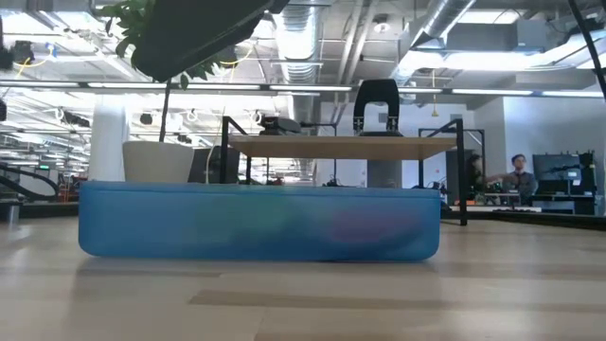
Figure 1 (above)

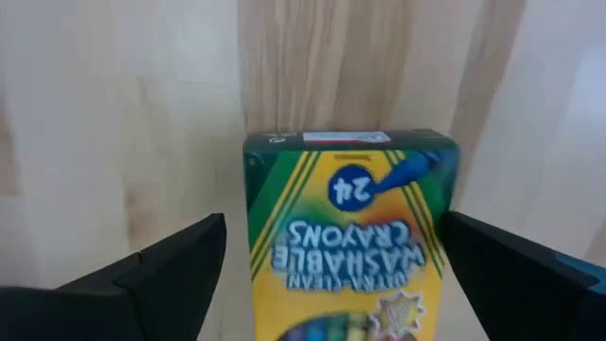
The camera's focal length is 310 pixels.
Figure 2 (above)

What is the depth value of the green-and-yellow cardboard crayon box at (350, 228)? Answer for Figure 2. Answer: Around 10.6 cm.
